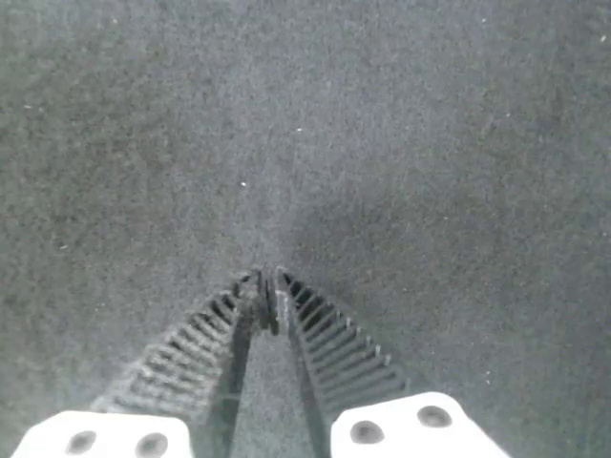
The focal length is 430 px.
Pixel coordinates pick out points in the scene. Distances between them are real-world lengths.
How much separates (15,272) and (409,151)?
133 millimetres

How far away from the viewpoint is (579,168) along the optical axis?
0.446ft

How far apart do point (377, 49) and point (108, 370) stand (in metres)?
0.135

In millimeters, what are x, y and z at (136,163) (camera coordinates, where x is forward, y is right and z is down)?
(137, -52, -19)

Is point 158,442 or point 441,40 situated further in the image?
point 441,40

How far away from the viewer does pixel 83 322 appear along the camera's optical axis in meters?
0.143

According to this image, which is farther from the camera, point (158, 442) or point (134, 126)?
point (134, 126)

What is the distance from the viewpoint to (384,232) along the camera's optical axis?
0.457 feet

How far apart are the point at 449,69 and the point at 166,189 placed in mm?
95

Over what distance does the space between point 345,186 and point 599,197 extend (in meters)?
0.080

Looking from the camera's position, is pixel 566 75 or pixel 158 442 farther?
pixel 566 75

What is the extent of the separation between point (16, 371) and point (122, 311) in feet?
0.140

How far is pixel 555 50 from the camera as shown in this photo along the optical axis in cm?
13.2

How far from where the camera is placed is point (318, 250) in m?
0.140

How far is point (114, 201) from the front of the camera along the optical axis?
0.139 m

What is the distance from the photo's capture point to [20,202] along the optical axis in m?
0.139

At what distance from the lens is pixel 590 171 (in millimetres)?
136

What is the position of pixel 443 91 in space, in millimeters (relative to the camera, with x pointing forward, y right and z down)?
(134, 44, -41)

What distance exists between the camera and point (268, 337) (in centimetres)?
14.1

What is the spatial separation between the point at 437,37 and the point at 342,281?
0.265 ft

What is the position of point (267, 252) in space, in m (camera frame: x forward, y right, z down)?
(0.140, -0.011, 0.009)
